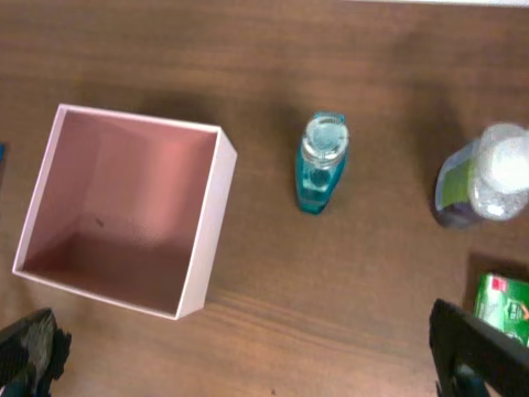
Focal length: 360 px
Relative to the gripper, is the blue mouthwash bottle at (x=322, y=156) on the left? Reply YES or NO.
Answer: NO
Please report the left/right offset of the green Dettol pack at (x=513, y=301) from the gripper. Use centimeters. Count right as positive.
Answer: 26.6
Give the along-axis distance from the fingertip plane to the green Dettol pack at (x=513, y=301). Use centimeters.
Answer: 19.3
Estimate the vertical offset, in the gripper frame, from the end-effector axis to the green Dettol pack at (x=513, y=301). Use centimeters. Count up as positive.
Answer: -15.6
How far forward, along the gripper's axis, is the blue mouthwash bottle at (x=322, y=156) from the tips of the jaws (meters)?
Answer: 0.170
